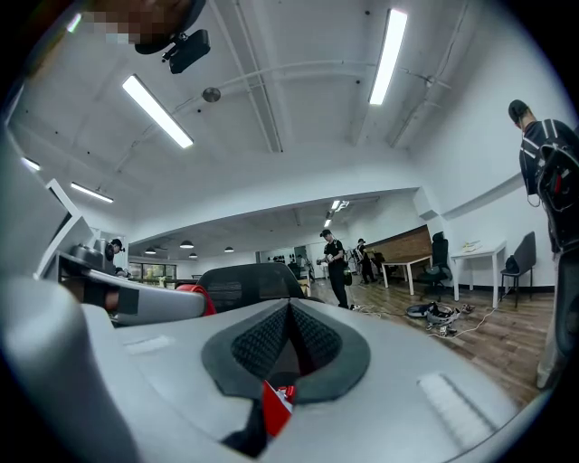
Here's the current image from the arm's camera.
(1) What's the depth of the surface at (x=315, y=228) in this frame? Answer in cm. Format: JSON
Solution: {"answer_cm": 561.0}
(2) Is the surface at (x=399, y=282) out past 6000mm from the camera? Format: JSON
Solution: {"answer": false}
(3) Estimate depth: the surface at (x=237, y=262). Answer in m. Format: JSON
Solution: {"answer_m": 5.110}
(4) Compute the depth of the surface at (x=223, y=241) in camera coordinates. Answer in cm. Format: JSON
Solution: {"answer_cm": 528.5}
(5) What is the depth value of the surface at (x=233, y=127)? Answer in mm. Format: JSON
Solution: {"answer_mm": 2029}
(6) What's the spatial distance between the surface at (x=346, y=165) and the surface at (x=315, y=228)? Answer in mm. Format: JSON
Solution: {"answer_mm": 3425}
